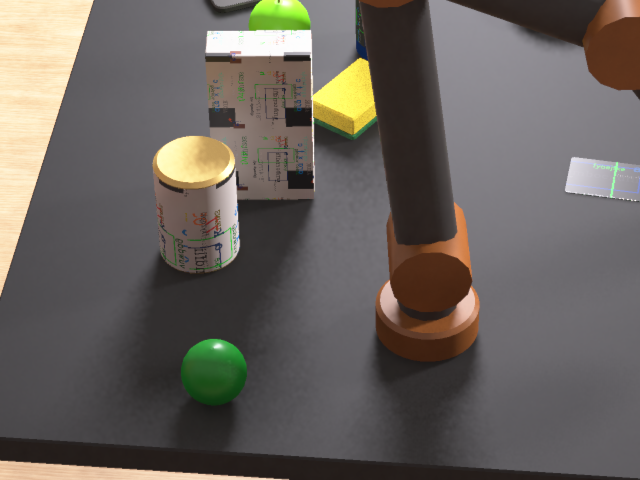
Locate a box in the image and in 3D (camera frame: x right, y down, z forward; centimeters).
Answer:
(264, 109), at (-5.1, -12.0, 195.5)

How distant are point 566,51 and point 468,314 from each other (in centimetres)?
45.0

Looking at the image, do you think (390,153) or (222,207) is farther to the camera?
(222,207)

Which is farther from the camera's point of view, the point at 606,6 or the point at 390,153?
the point at 390,153

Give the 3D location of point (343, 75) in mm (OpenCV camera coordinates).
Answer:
(24, -165, 2128)

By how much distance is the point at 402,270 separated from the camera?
70.60 inches

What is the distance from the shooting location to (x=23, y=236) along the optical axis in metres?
1.994

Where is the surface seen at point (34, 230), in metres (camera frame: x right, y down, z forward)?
(-0.270, -0.009, 2.000)

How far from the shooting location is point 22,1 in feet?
11.490

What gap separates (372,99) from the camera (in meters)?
2.098

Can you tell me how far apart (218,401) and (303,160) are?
0.296 m

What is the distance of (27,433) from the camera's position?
5.917 ft

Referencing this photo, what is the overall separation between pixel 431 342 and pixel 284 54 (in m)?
0.297

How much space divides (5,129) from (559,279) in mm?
1501

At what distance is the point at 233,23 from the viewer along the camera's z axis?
2245 millimetres

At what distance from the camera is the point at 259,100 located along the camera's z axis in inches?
76.69

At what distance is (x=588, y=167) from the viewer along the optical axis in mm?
2055

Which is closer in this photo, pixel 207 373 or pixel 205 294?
pixel 207 373

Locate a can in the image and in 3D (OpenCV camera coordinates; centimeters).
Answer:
[196, 204], at (-11.0, -3.2, 189.0)
